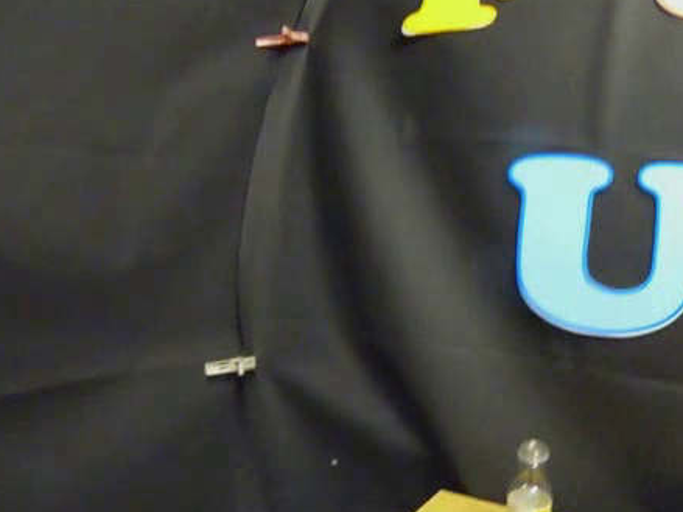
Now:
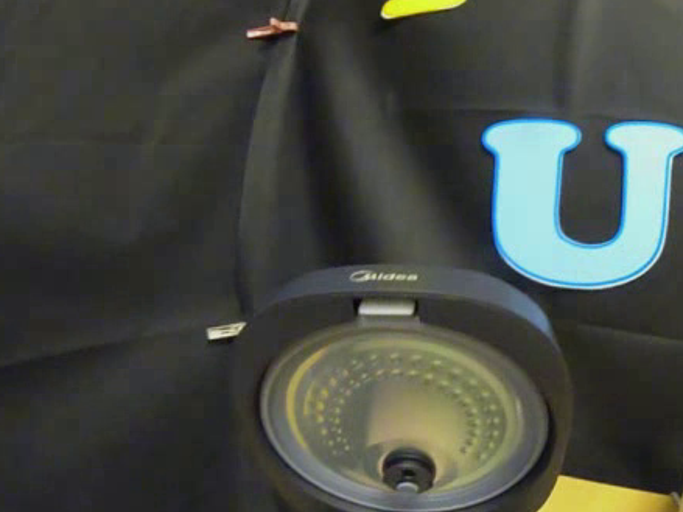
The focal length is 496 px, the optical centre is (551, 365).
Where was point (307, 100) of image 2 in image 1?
[317, 120]
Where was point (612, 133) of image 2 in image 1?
[645, 173]
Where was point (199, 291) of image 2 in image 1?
[197, 323]
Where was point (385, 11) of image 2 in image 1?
[405, 27]
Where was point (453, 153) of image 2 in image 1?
[475, 186]
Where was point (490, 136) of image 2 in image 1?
[517, 170]
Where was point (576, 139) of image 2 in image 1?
[608, 178]
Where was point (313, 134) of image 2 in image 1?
[323, 157]
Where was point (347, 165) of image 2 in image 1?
[360, 193]
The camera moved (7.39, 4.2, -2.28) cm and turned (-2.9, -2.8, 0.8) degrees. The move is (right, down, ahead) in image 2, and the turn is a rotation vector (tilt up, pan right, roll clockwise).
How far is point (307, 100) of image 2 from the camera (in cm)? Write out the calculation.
Same point in image 1: (317, 120)
Lens distortion: too large to triangulate
Depth ≈ 75.1 cm
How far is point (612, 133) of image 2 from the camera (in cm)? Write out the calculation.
Same point in image 1: (645, 173)
Lens distortion: too large to triangulate
Depth ≈ 67.6 cm
